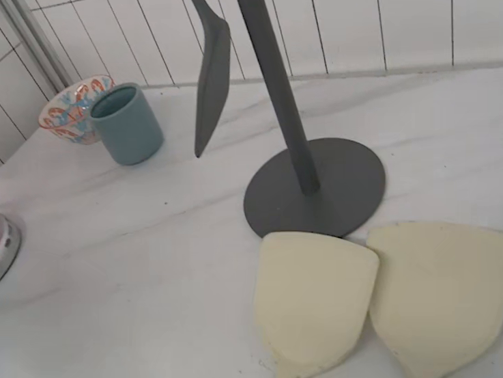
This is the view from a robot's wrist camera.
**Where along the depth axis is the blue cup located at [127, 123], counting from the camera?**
Measured from the camera, the blue cup located at [127, 123] is 55.4 cm away.

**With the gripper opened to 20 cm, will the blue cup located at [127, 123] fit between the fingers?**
yep

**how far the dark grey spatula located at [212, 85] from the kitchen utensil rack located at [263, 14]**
The dark grey spatula located at [212, 85] and the kitchen utensil rack located at [263, 14] sit about 6.6 cm from each other.

